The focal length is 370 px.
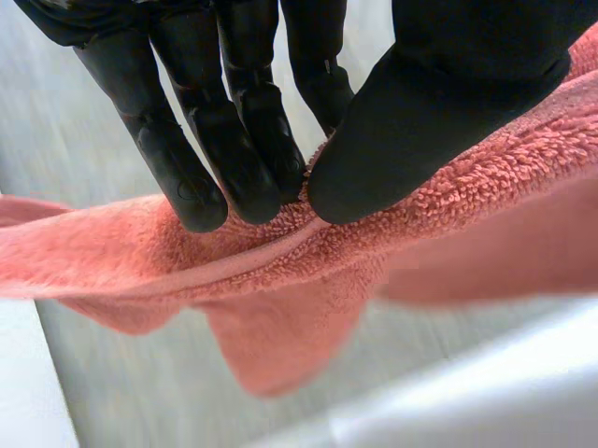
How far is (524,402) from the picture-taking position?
0.410 m

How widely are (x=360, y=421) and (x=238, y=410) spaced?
0.615ft

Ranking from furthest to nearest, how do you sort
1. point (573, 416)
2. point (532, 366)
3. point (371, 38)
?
point (371, 38), point (532, 366), point (573, 416)

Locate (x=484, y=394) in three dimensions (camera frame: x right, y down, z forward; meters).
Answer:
(0.230, 0.208, 0.452)

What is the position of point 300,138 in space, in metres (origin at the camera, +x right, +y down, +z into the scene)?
(0.001, -0.146, 0.605)

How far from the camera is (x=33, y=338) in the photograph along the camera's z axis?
1.690ft

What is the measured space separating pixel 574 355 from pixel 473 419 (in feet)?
0.541

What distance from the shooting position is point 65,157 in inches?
22.77

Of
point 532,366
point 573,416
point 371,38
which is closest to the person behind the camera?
point 573,416

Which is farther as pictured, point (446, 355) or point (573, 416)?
point (446, 355)

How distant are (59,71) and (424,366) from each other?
758mm

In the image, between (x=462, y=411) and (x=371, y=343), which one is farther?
(x=371, y=343)

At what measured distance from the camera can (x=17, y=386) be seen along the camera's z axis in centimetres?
46.0

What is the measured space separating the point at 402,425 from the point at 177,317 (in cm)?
35.1

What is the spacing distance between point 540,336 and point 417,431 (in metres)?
0.255

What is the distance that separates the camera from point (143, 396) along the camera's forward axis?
0.552 meters

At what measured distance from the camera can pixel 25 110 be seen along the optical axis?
0.582 metres

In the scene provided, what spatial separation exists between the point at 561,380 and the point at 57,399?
658 millimetres

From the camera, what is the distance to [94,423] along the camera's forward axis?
54.4 centimetres

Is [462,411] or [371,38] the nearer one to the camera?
[462,411]

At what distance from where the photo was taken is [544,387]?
0.421m

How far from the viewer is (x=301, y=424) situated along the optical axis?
1.798ft

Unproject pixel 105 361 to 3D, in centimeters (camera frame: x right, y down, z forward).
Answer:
(-29.6, 20.5, 55.3)
